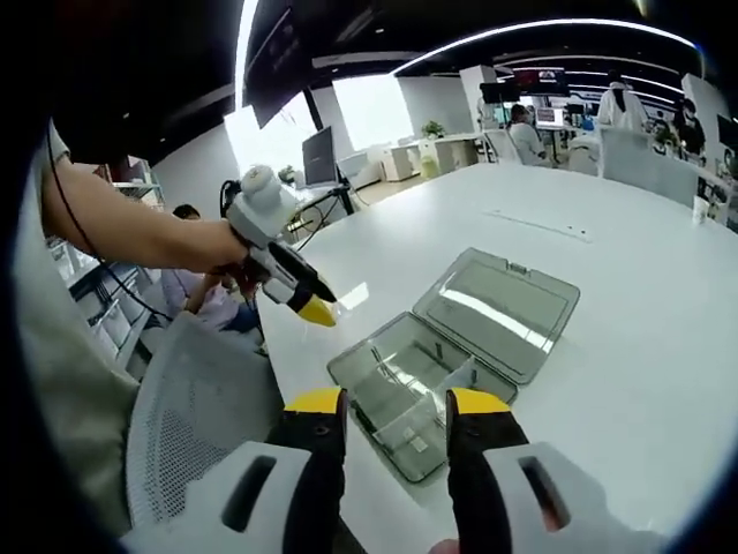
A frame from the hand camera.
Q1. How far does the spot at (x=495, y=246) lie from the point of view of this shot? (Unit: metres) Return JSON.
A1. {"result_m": 0.44}

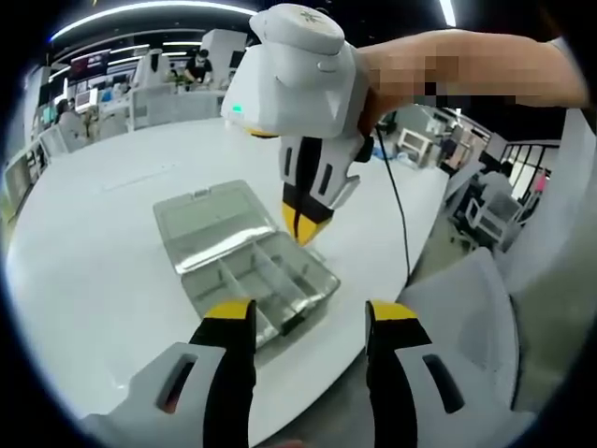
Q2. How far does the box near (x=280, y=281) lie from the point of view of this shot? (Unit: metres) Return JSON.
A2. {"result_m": 0.24}

